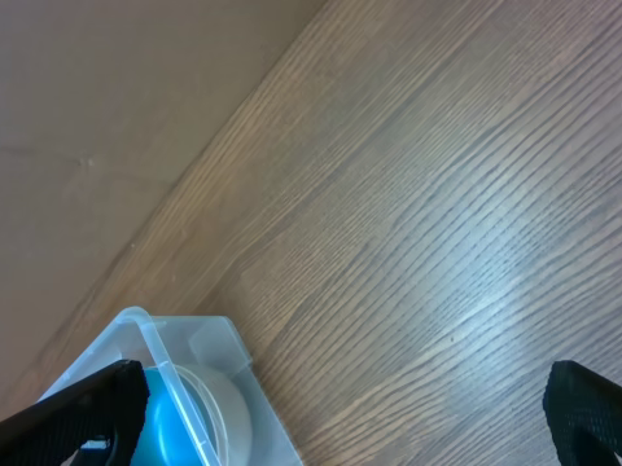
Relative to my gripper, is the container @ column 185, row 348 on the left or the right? left
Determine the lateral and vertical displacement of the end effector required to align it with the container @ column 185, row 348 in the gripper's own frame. 18 centimetres left; 25 centimetres down
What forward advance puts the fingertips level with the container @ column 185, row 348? 31 centimetres
